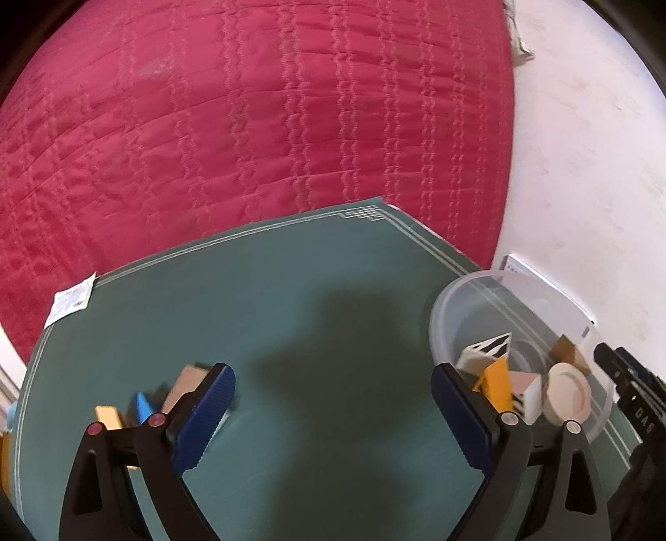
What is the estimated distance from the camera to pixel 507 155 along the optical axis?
0.577 meters

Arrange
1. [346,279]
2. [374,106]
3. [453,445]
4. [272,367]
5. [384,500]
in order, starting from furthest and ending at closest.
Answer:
[374,106], [346,279], [272,367], [453,445], [384,500]

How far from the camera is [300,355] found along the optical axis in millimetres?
235

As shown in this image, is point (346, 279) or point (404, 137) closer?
point (346, 279)

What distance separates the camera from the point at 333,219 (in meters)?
0.462

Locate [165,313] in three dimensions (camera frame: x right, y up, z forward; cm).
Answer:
(-22.1, -2.7, 28.3)

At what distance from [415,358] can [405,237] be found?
0.236 m

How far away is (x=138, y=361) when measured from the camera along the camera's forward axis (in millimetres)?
223

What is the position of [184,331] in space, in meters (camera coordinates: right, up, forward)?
(-0.175, -0.045, 0.260)

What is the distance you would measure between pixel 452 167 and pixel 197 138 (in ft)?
1.873

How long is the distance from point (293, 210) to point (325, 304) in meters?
0.270

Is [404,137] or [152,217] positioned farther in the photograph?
[404,137]

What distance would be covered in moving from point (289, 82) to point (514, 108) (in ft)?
2.253

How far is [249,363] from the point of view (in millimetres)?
227

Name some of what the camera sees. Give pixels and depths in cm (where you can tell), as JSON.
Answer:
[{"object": "green mat", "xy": [333, 291], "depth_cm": 30.3}, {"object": "clear plastic bowl", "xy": [487, 275]}, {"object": "red quilted bedspread", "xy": [250, 104], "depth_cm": 33.6}, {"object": "paper label", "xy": [71, 300]}]

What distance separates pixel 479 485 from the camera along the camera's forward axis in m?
0.127

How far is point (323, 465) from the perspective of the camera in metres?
0.154

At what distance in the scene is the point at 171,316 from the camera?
279mm
